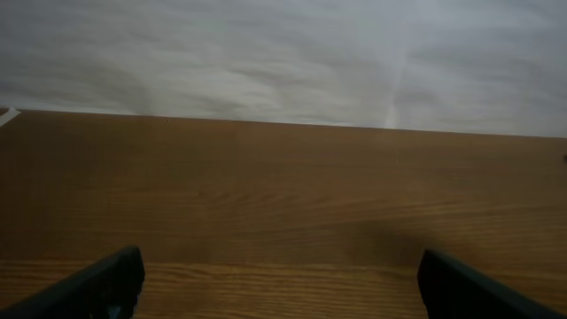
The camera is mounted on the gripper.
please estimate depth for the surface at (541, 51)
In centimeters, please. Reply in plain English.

About 57.5 centimetres from the camera.

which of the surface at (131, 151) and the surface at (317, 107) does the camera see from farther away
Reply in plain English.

The surface at (317, 107) is more distant.

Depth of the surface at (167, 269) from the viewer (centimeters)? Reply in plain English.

Roughly 29.5 centimetres from the viewpoint.

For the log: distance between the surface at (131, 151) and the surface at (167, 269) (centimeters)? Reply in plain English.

Just about 27.6 centimetres.

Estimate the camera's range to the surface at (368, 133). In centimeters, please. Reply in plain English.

That's 62.2 centimetres.

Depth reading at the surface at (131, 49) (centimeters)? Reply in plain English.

Somewhere near 56.5 centimetres.

